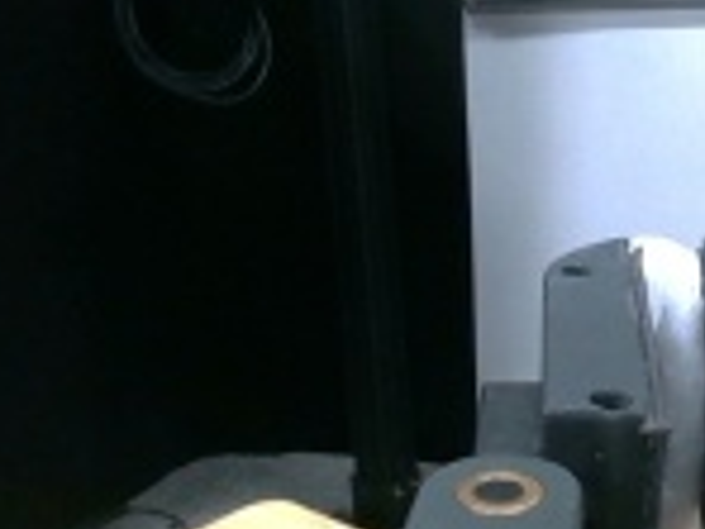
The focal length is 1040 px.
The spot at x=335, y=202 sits 1.7 m from the camera.
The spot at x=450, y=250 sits 1.7 m from the camera.
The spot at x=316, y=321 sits 1.9 m from the camera.
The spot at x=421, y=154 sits 1.6 m from the camera.
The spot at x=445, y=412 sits 1.8 m from the camera.
